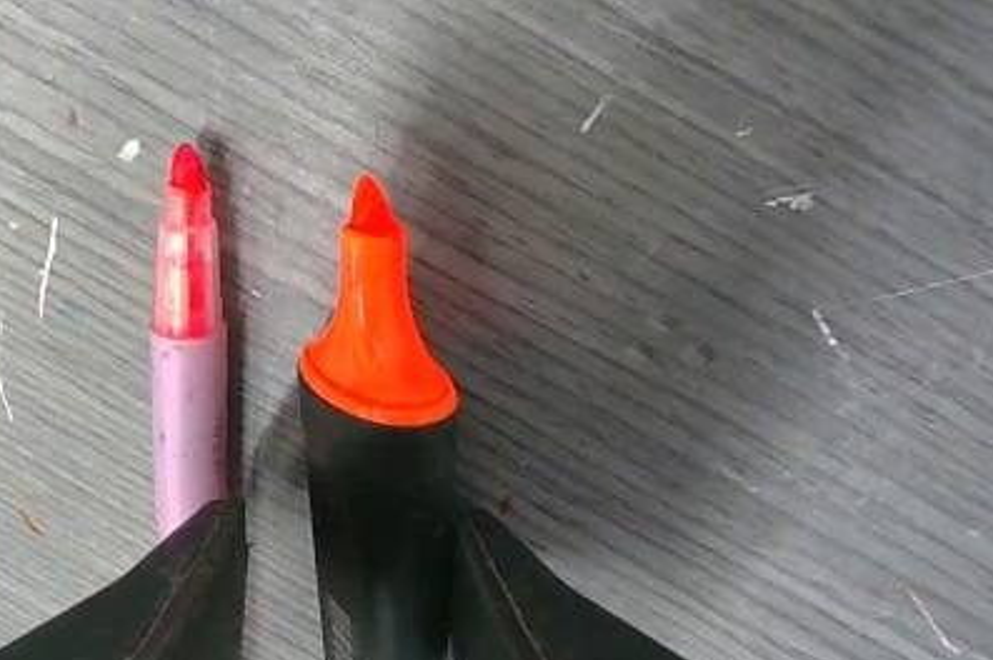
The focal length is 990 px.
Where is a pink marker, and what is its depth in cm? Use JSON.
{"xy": [186, 321], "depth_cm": 13.8}
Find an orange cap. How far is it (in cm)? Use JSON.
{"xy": [368, 366], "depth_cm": 11.9}
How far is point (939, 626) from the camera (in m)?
0.137
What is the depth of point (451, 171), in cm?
12.6
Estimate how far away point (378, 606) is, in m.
0.134
